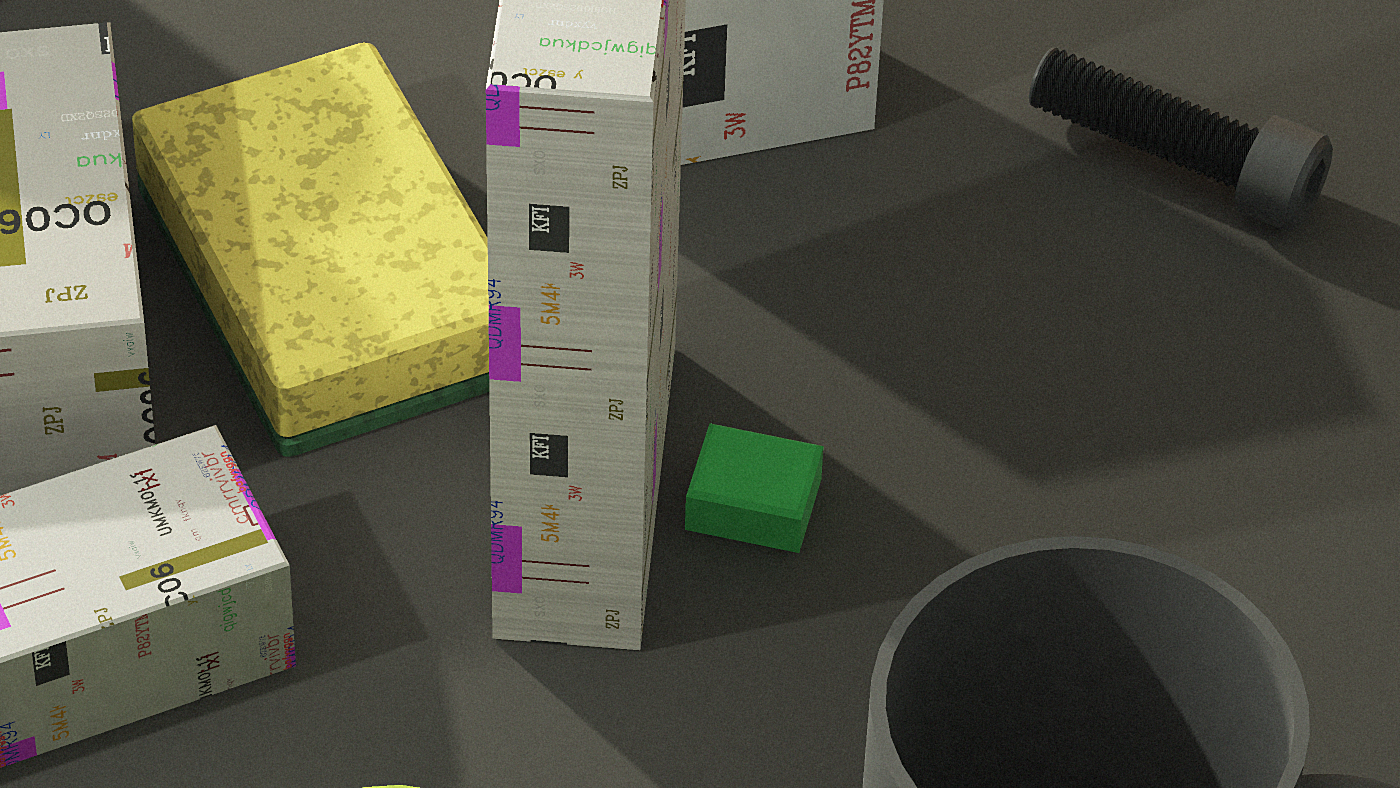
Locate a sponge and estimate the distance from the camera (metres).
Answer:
(322,245), 1.141 metres

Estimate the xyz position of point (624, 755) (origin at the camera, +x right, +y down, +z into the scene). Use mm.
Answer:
(-16, 79, 1080)

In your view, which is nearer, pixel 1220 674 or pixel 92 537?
pixel 1220 674

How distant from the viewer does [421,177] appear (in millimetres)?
1156

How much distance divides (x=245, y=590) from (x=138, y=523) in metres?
0.03

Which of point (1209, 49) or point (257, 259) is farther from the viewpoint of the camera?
point (1209, 49)

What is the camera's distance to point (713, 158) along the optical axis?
3.929ft

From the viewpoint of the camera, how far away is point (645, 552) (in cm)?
108.7

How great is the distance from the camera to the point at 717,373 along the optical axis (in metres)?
1.15

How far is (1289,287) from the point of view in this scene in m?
1.18

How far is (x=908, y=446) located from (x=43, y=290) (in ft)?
0.67

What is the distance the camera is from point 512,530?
107.0 centimetres

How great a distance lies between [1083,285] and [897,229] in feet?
0.15

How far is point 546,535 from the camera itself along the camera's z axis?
3.513ft

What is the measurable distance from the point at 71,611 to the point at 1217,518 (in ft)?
0.86

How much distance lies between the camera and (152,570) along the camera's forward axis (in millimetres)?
1064

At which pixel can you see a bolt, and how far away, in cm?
[1192, 137], 118.3 cm

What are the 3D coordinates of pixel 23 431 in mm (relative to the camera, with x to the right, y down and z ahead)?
(-150, 8, 1100)

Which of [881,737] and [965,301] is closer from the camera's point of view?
[881,737]
